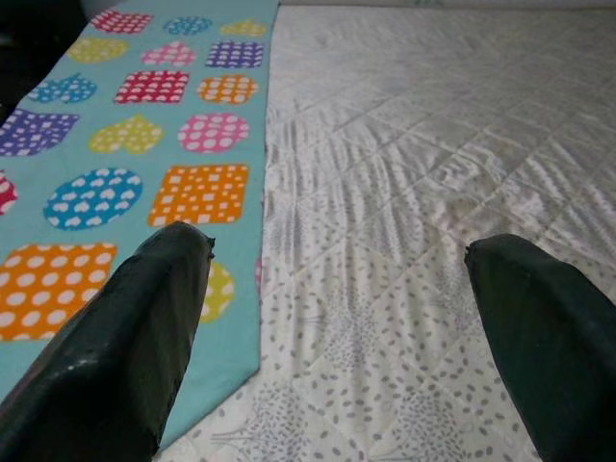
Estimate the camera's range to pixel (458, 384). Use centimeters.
39.0 centimeters

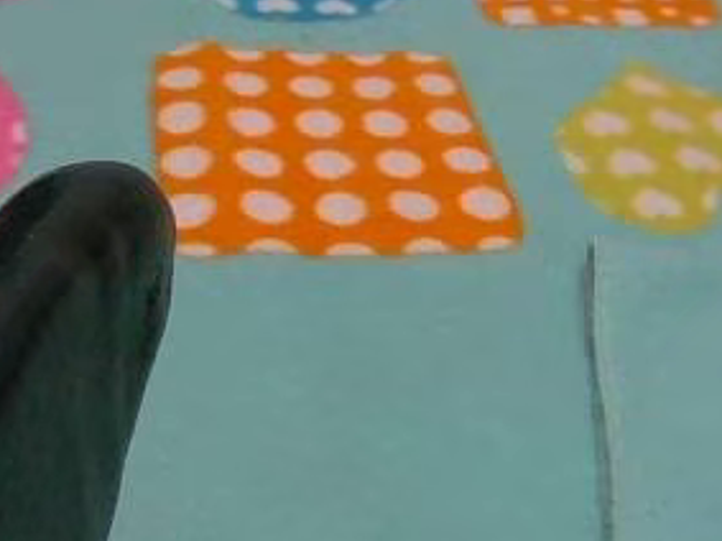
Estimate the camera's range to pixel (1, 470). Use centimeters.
6.7 centimeters

